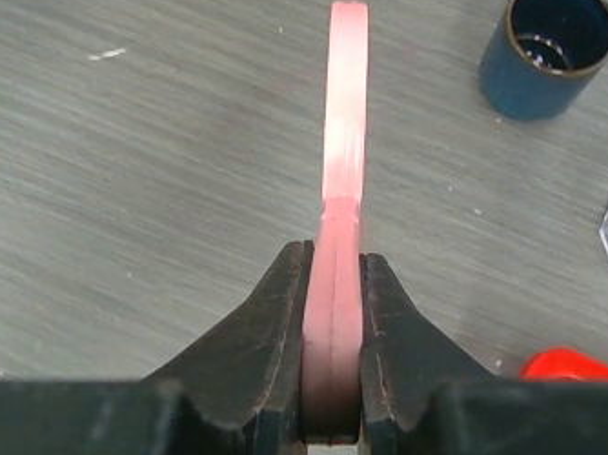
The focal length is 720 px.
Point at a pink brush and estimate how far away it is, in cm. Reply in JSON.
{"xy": [334, 319], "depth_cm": 10.6}
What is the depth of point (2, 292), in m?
0.405
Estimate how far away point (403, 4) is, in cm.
48.1
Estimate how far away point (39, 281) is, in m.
0.409
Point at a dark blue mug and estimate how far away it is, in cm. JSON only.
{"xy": [552, 40], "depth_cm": 44.5}
